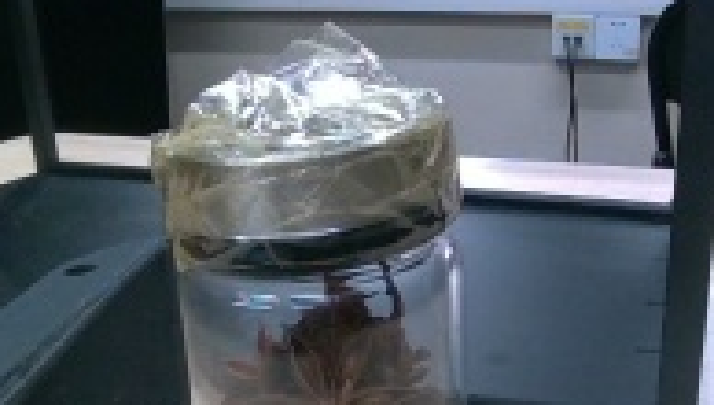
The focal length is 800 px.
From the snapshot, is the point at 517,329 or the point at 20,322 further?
the point at 517,329

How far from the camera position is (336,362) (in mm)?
156

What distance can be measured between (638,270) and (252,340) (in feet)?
0.84

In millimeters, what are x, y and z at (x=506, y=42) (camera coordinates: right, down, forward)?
(325, -345, 1714)

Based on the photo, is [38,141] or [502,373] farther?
[38,141]

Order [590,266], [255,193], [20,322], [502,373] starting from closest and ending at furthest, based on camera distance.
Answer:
[20,322]
[255,193]
[502,373]
[590,266]

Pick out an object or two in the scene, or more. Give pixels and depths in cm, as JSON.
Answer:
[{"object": "jar", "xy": [325, 347], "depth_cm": 15.5}]

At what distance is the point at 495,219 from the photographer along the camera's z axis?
1.471 ft

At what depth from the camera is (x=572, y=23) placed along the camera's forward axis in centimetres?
165.6

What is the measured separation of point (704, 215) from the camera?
0.19 metres

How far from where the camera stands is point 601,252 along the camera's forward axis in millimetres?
387

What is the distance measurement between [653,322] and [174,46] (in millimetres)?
1844

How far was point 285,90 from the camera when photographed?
0.16 m

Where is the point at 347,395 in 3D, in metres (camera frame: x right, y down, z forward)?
(-0.001, 0.038, 0.159)

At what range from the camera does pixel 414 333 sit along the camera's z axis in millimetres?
160

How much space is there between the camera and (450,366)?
0.17 m

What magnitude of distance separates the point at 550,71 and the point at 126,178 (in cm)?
129.0

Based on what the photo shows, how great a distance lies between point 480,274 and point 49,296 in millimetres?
296
